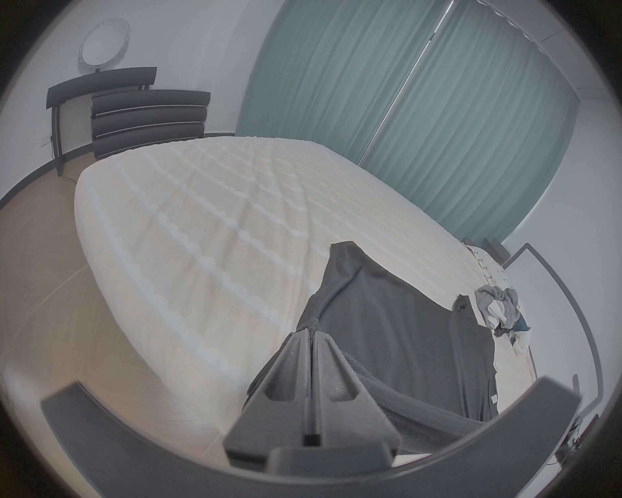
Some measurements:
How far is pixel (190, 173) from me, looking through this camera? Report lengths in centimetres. around 30.0 centimetres
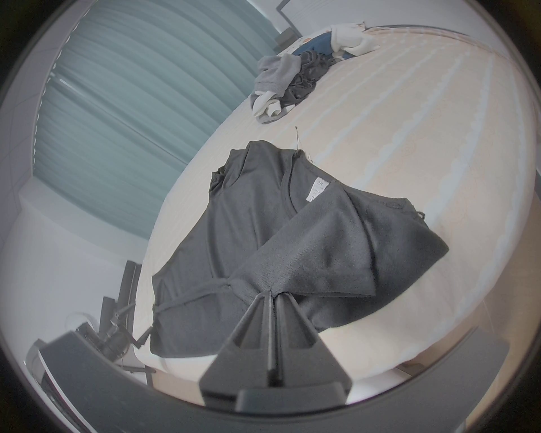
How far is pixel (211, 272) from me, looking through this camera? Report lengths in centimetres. around 23.8 centimetres
